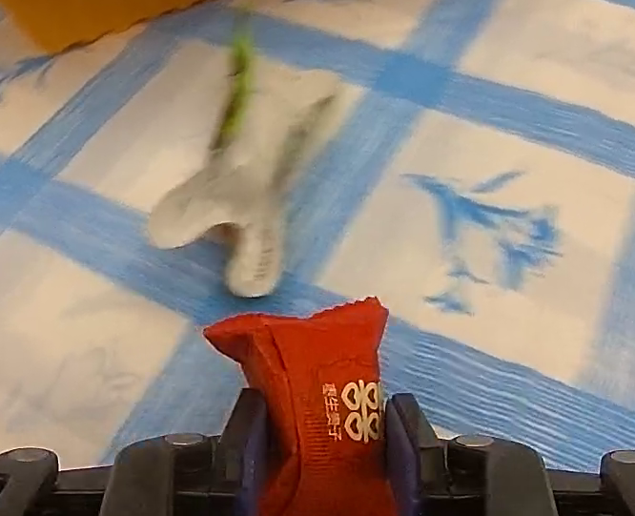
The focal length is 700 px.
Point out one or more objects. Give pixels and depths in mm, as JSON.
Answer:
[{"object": "red snack packet", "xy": [324, 428], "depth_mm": 136}]

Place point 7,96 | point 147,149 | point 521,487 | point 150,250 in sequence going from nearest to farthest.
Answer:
point 521,487, point 150,250, point 147,149, point 7,96

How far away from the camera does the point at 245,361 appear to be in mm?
148

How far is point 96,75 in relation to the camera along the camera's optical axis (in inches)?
11.69

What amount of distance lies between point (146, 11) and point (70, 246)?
0.434 ft

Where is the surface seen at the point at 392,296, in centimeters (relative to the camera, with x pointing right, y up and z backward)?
(2.3, -1.2, -22.1)

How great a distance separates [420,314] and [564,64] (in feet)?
0.467

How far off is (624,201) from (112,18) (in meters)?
0.232

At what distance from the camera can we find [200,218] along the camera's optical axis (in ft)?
0.691

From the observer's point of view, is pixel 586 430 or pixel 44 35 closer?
pixel 586 430

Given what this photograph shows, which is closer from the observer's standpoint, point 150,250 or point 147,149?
point 150,250

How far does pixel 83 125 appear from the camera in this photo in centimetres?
27.8

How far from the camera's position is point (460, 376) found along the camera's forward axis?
0.204 m

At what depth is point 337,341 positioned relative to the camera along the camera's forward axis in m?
0.146

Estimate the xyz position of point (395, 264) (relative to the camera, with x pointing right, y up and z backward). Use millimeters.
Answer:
(25, -2, -229)

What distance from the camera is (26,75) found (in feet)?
0.992

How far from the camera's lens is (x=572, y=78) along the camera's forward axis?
0.280 meters

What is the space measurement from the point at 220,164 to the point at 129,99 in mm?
86
